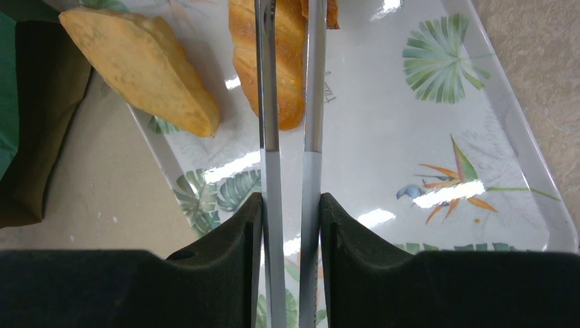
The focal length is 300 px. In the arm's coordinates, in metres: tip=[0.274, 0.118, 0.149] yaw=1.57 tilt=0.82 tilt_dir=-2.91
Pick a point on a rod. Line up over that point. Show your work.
Rod: pixel (267, 153)
Spot straight below the gripper: (328, 170)
Gap right in the image ≈ -0.007 m
Gap up in the image ≈ 0.024 m
Image right, in the arm's axes = (cos(yaw), sin(yaw)) = (cos(1.57), sin(1.57)) = (0.001, 1.000)
Image up, in the arm's axes = (-sin(yaw), cos(yaw)) = (-1.000, 0.001)
Move = gap right · image right + gap up · image up = -0.007 · (0.001, 1.000) + 0.024 · (-1.000, 0.001) = (-0.024, -0.007) m
New position = tip + move = (0.274, 0.118) + (-0.024, -0.007) = (0.250, 0.111) m
Length of the move = √((-0.024)² + (-0.007)²) = 0.025 m
Lined up to begin with (within 0.02 m)? 0.025 ≥ 0.02, so no
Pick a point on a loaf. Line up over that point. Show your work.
Loaf: pixel (127, 44)
Spot straight below the gripper: (328, 170)
Gap right in the image ≈ -0.155 m
Gap up in the image ≈ 0.108 m
Image right, in the arm's axes = (cos(yaw), sin(yaw)) = (cos(1.57), sin(1.57)) = (0.001, 1.000)
Image up, in the arm's axes = (-sin(yaw), cos(yaw)) = (-1.000, 0.001)
Move = gap right · image right + gap up · image up = -0.155 · (0.001, 1.000) + 0.108 · (-1.000, 0.001) = (-0.108, -0.155) m
New position = tip + move = (0.274, 0.118) + (-0.108, -0.155) = (0.166, -0.037) m
Length of the move = √((-0.108)² + (-0.155)²) = 0.189 m
Lined up to begin with (within 0.02 m)? 0.189 ≥ 0.02, so no
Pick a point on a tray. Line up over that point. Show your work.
Tray: pixel (436, 174)
Spot straight below the gripper: (328, 170)
Gap right in the image ≈ 0.094 m
Gap up in the image ≈ -0.002 m
Image right, in the arm's axes = (cos(yaw), sin(yaw)) = (cos(1.57), sin(1.57)) = (0.001, 1.000)
Image up, in the arm's axes = (-sin(yaw), cos(yaw)) = (-1.000, 0.001)
Move = gap right · image right + gap up · image up = 0.094 · (0.001, 1.000) + (-0.002) · (-1.000, 0.001) = (0.002, 0.094) m
New position = tip + move = (0.274, 0.118) + (0.002, 0.094) = (0.276, 0.212) m
Length of the move = √(0.002² + 0.094²) = 0.094 m
Lined up to begin with (within 0.02 m)? 0.094 ≥ 0.02, so no
